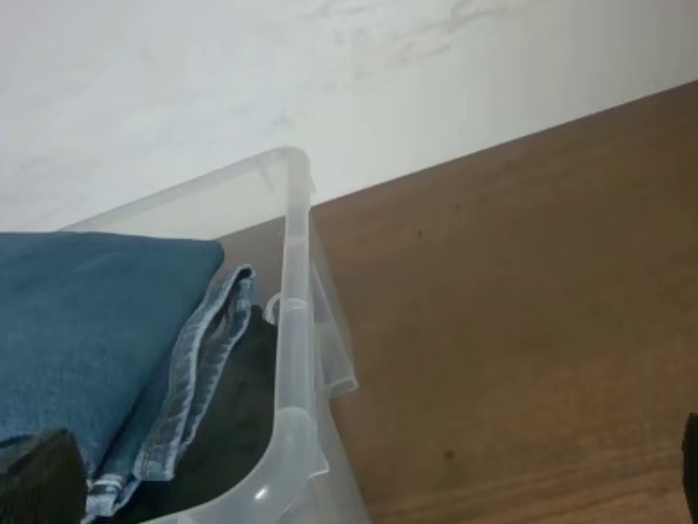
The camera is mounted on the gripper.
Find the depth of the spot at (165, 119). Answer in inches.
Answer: Close to 23.2 in.
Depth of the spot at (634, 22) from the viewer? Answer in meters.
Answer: Roughly 0.549 m.
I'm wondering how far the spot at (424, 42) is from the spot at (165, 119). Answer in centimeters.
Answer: 26.9 cm
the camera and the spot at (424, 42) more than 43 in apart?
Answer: No
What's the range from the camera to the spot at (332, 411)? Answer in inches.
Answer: 14.3 in.
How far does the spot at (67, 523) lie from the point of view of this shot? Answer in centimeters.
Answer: Estimated at 9.1 cm.
